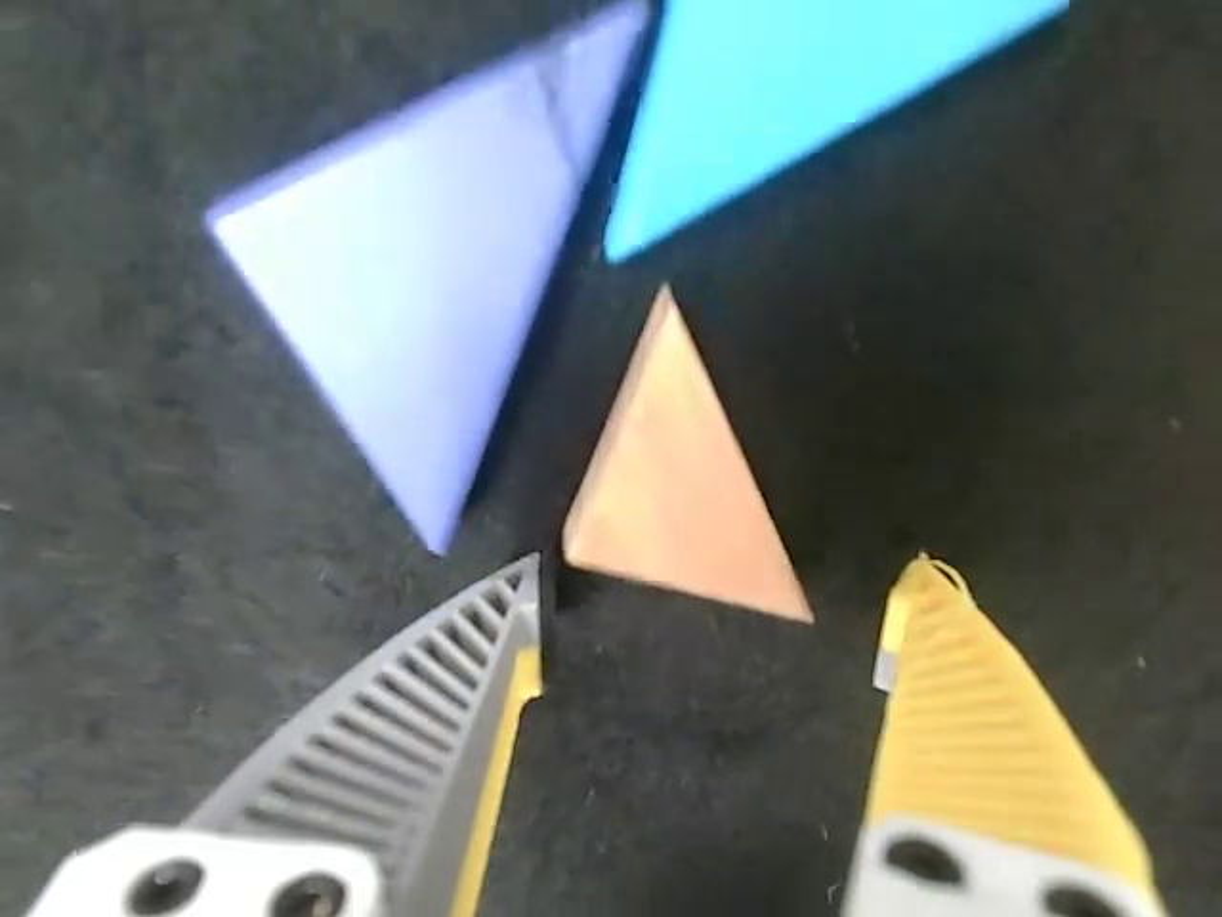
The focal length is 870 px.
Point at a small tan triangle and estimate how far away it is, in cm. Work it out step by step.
Location: (669, 480)
Edge pixels: (562, 531), (741, 453)
Span in the image = sqrt((741 - 562)**2 + (531 - 453)**2) = 195 px
Actual span ~ 2.5 cm
Distance from the camera = focal length * actual span / span in the image = 870 * 2.5 / 195 = 11.2 cm
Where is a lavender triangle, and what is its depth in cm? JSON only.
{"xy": [422, 287], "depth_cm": 8.8}
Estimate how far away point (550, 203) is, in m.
0.083
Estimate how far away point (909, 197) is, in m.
0.092
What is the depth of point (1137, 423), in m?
0.106
